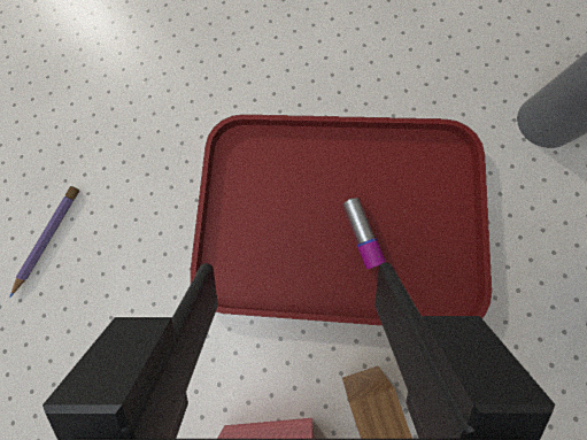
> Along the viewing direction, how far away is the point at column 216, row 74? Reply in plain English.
The estimated depth of the point at column 216, row 74 from the camera is 25.9 cm.
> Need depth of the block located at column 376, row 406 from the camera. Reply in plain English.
The block located at column 376, row 406 lies at roughly 16.7 cm from the camera.
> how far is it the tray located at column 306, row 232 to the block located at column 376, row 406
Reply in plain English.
From the tray located at column 306, row 232 to the block located at column 376, row 406 it is 11.7 cm.
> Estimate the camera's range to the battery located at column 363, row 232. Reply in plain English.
The distance between the camera and the battery located at column 363, row 232 comes out to 21.0 cm.
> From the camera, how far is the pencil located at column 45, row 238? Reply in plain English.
The z-distance from the camera to the pencil located at column 45, row 238 is 23.6 cm.
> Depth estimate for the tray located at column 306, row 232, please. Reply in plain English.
Measured from the camera, the tray located at column 306, row 232 is 22.7 cm away.
